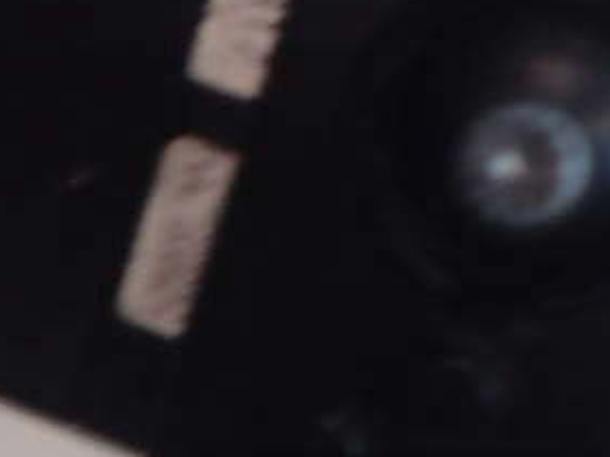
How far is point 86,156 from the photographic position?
9.2 centimetres

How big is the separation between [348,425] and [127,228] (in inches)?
1.05

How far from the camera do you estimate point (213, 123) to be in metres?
0.087

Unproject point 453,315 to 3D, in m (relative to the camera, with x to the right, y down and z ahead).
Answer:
(0.012, 0.007, 0.080)

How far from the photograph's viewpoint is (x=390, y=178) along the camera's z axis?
80 mm

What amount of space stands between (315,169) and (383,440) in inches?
0.92

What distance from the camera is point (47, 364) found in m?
0.099

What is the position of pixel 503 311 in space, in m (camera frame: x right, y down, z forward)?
(0.016, 0.007, 0.079)

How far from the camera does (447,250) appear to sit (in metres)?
0.079

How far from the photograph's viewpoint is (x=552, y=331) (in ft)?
0.254

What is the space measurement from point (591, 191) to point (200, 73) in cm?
3.5

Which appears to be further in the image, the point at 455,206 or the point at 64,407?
the point at 64,407

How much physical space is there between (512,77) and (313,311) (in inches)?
1.04

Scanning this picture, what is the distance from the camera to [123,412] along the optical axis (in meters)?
0.097

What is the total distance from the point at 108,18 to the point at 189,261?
22 mm

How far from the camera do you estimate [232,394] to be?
0.090m

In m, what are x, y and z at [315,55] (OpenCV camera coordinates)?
(0.001, -0.014, 0.082)

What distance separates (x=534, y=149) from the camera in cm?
7.4

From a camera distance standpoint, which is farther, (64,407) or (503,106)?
(64,407)

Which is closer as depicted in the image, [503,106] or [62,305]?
[503,106]
